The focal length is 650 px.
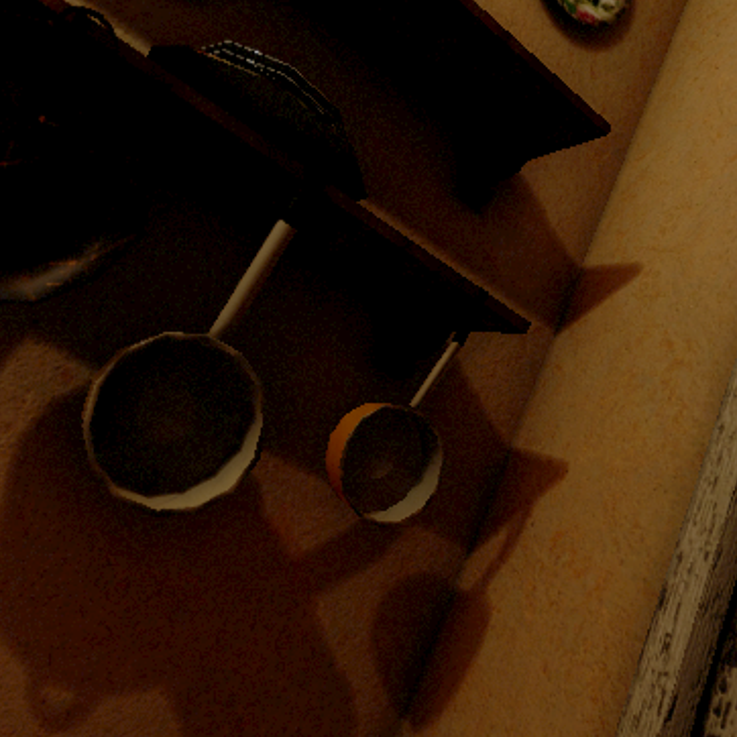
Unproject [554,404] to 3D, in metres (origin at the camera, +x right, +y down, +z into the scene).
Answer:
(0.38, 0.06, 1.37)

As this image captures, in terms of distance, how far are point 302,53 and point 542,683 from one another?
1.15 metres

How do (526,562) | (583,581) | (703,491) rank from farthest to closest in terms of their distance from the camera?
1. (526,562)
2. (583,581)
3. (703,491)

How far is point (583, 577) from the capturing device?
115 centimetres

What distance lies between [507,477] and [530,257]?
47cm

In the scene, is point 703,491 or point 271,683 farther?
point 271,683

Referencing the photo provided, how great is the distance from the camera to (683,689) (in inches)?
36.2

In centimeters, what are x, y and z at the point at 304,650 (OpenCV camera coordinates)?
(-12, 50, 123)

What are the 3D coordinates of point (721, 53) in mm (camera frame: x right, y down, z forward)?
(790, -710, 1430)

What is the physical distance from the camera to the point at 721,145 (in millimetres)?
1313

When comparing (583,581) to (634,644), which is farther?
(583,581)

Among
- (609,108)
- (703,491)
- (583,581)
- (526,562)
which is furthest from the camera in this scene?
(609,108)

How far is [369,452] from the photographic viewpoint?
1043 mm

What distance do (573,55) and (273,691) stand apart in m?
1.45

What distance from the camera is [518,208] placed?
140cm

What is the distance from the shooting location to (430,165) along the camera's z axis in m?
1.29

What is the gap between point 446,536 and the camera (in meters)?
1.36

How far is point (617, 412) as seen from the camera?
1.24 m

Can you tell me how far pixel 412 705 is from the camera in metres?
1.33

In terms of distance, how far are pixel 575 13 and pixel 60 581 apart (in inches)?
59.5

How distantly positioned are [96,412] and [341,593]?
612 mm

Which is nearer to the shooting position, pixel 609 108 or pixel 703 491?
pixel 703 491
